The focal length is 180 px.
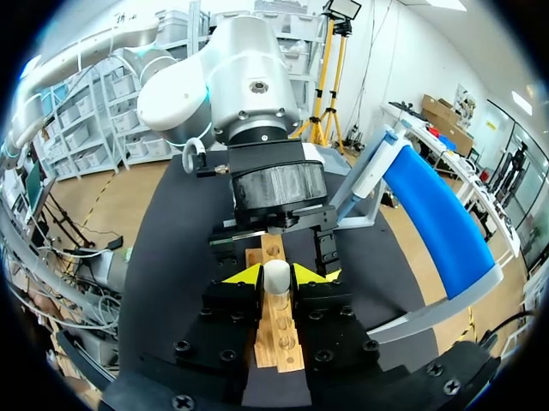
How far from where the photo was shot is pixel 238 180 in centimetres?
11.1

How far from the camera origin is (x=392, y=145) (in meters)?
0.211

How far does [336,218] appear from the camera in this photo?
0.601 ft

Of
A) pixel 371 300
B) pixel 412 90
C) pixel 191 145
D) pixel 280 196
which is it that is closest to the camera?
pixel 280 196

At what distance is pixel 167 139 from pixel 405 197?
35.6 cm

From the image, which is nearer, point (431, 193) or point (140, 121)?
point (431, 193)

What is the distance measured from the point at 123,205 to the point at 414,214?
2.172m

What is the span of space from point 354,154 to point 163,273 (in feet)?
8.248

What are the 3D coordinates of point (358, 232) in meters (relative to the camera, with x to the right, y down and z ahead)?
(0.206, 0.083, 0.425)

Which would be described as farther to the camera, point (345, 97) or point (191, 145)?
point (345, 97)

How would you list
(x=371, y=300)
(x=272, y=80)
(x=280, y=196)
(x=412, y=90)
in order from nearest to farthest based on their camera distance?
(x=280, y=196)
(x=272, y=80)
(x=371, y=300)
(x=412, y=90)

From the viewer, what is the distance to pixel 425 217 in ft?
0.564

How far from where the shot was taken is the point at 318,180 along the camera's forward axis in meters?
0.112

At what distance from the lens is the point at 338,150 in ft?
7.619

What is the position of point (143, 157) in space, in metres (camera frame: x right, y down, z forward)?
(-1.688, -0.537, 1.769)

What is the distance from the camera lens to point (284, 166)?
102 mm

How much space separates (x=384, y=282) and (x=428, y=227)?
0.228 m

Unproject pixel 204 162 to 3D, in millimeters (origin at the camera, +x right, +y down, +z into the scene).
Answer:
(-77, -39, 175)

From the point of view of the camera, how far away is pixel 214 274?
1.083ft

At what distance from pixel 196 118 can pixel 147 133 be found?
2.336 metres

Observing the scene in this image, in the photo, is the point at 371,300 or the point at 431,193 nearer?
the point at 431,193

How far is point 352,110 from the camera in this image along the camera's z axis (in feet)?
7.083

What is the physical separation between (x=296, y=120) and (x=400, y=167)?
17.4 cm
